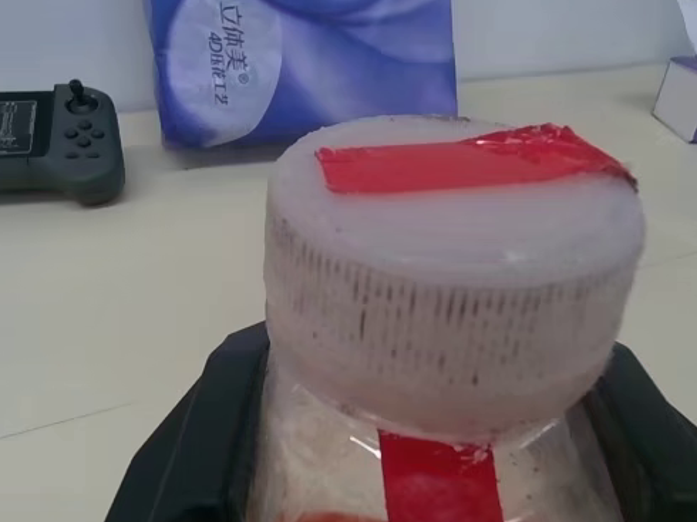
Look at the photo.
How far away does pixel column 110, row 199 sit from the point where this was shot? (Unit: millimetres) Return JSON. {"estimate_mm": 384}
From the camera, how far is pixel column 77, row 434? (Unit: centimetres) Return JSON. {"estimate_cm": 22.4}
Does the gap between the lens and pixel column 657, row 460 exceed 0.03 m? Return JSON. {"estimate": true}
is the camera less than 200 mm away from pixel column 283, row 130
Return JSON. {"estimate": false}
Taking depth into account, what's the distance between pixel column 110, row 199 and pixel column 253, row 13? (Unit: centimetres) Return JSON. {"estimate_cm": 16.8}
